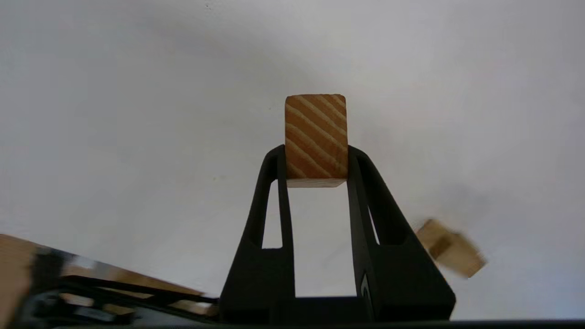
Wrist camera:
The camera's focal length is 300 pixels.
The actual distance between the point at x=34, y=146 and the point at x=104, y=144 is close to 0.059 metres.
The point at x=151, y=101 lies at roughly 0.253 metres from the camera.
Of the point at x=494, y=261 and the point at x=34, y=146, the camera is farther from the point at x=494, y=261.
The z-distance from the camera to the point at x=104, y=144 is 0.266 metres.
